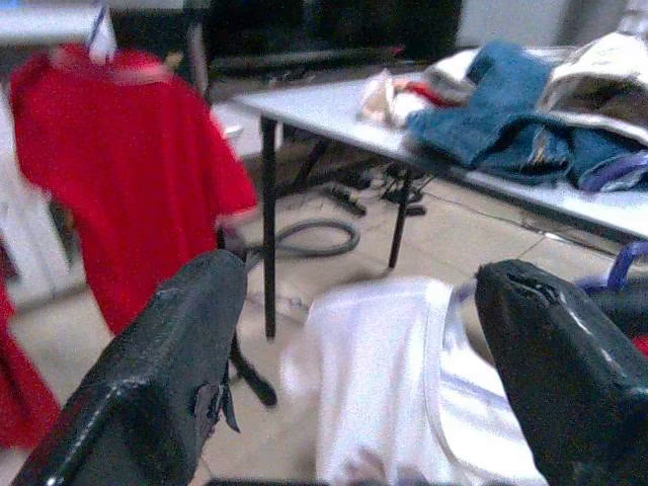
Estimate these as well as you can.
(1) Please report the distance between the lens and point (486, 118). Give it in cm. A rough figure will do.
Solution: 55 cm
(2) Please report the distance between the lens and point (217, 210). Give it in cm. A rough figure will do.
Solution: 80 cm
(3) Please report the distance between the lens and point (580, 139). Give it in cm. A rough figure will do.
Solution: 54 cm
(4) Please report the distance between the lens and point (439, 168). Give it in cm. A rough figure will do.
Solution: 57 cm
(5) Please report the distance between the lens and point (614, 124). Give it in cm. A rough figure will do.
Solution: 53 cm
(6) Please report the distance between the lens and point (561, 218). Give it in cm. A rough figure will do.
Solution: 48 cm
